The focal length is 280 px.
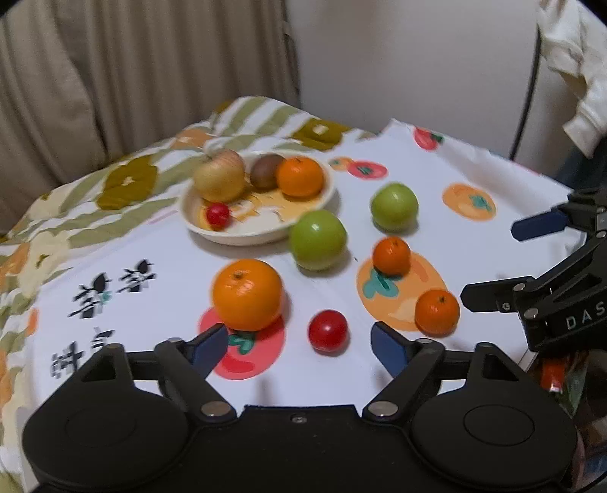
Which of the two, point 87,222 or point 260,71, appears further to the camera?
point 260,71

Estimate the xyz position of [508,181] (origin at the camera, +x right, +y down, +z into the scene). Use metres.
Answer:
(0.292, -0.114, 0.303)

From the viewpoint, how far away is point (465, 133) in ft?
2.398

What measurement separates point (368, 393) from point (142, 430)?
6.81 inches

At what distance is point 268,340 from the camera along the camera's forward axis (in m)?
0.226

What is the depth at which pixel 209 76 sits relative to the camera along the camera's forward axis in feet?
3.604

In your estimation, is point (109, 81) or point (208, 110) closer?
point (109, 81)

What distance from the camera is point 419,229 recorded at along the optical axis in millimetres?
304

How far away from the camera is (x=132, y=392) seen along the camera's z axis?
0.060 metres

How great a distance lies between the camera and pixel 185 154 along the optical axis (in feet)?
2.659

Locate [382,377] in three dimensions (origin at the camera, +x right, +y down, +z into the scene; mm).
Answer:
(62, 86, 194)

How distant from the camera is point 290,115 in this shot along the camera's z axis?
39.52 inches

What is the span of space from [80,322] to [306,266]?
0.267 meters

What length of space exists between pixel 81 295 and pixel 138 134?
1122mm

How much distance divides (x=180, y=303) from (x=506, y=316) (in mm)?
315

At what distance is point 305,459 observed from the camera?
0.046 meters

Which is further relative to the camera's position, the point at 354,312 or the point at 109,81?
the point at 109,81

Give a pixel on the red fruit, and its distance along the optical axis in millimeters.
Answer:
(327, 331), 201 millimeters
